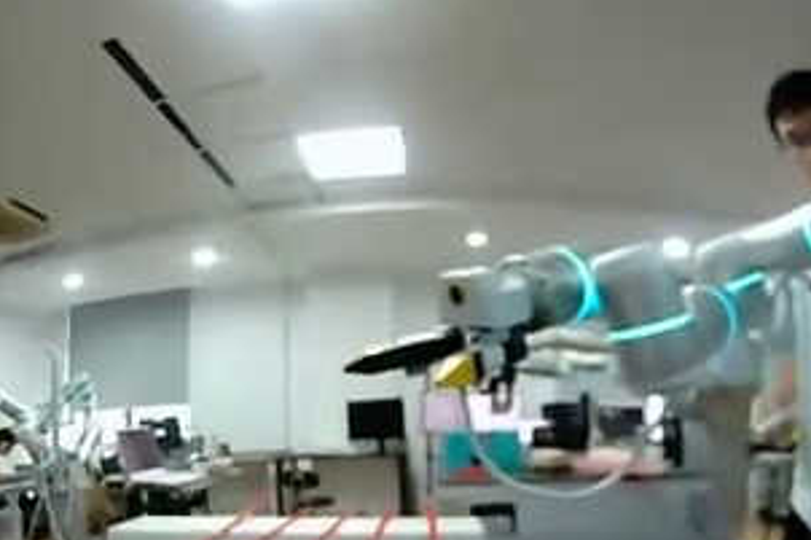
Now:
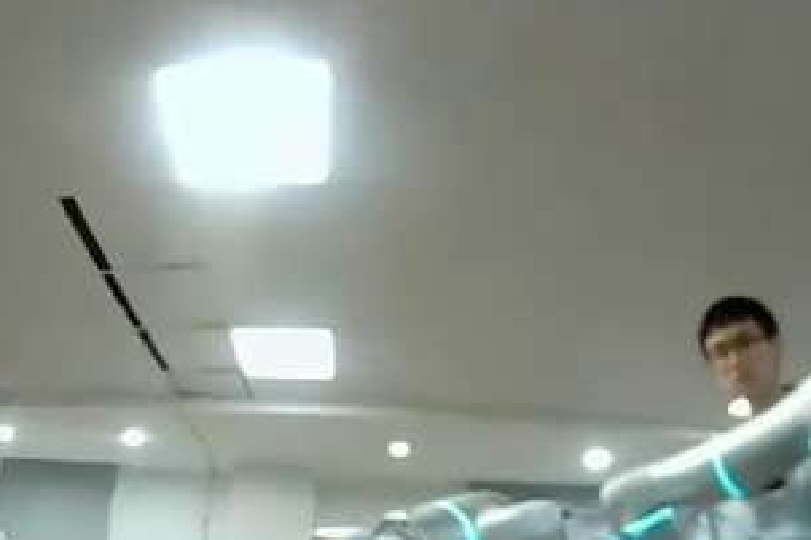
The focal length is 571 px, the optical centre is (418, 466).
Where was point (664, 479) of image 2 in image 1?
[757, 242]
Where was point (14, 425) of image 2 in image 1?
[82, 272]
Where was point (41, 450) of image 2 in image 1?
[112, 289]
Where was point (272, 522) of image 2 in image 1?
[352, 323]
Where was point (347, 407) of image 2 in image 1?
[421, 200]
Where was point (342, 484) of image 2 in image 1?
[420, 279]
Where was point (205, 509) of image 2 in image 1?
[283, 318]
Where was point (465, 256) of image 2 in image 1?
[532, 45]
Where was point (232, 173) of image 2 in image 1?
out of view
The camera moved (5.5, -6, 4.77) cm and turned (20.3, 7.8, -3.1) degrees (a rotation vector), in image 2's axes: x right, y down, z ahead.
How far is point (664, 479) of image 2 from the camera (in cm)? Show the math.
In image 1: (757, 242)
Lens distortion: too large to triangulate
Depth ≈ 86.8 cm
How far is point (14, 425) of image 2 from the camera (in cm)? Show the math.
In image 1: (82, 272)
Lens distortion: too large to triangulate
Depth ≈ 425.6 cm
